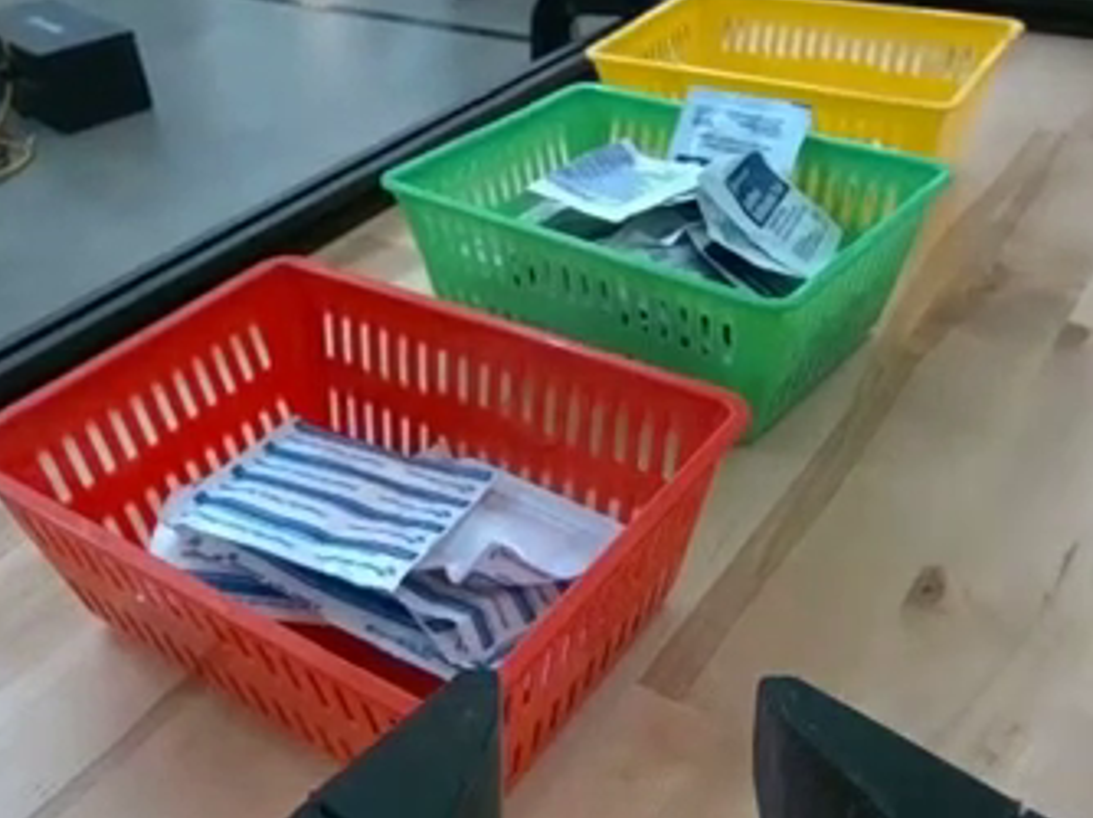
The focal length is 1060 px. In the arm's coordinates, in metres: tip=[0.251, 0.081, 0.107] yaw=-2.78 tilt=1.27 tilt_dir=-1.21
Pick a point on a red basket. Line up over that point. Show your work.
Red basket: pixel (355, 495)
Spot straight below the gripper: below the image
Error right in the image ≈ -0.057 m
Error up in the image ≈ 0.138 m
Image right, in the arm's axes = (cos(yaw), sin(yaw)) = (cos(-2.78), sin(-2.78)) = (-0.935, -0.354)
Image up, in the arm's axes = (-sin(yaw), cos(yaw)) = (0.354, -0.935)
Move = error right * image right + error up * image up = -0.057 * (-0.935, -0.354) + 0.138 * (0.354, -0.935) = (0.102, -0.109) m
New position = tip + move = (0.251, 0.081) + (0.102, -0.109) = (0.353, -0.028) m
Distance to move = sqrt(0.102^2 + (-0.109)^2) = 0.149 m
Lined up to begin with (within 0.02 m)? 0.149 >= 0.02, so no
